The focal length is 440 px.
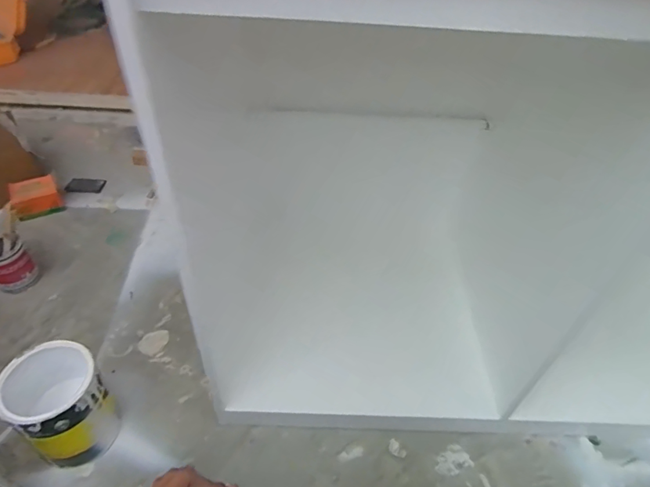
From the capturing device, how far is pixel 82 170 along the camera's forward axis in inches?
66.08

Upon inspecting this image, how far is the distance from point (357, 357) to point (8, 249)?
0.919 m

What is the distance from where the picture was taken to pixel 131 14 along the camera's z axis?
38.0cm

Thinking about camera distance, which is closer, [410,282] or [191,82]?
[191,82]

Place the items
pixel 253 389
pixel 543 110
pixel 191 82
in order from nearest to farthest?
pixel 191 82, pixel 543 110, pixel 253 389

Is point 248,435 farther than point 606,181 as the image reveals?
Yes

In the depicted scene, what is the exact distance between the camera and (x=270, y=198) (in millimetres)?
1030

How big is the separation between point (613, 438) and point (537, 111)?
0.712 metres

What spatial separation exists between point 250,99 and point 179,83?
0.151m

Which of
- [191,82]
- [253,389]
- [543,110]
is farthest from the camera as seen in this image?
[253,389]

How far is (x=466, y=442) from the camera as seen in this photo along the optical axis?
3.151ft

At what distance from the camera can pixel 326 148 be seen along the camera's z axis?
101.8 centimetres

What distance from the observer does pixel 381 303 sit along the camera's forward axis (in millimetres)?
1091

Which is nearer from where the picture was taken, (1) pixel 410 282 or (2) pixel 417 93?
(2) pixel 417 93

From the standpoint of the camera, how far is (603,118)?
83.9 centimetres

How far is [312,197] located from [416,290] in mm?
334

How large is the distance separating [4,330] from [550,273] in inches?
50.09

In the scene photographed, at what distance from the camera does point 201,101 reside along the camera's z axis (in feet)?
2.754

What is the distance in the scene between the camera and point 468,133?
98.0 cm

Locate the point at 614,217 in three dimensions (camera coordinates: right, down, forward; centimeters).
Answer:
(56.9, -5.1, 87.9)

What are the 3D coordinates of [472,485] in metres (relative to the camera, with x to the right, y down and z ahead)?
(0.296, 0.485, 0.894)

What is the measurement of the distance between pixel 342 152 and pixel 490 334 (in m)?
0.525

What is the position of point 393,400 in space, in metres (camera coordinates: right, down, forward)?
(0.159, 0.367, 1.039)
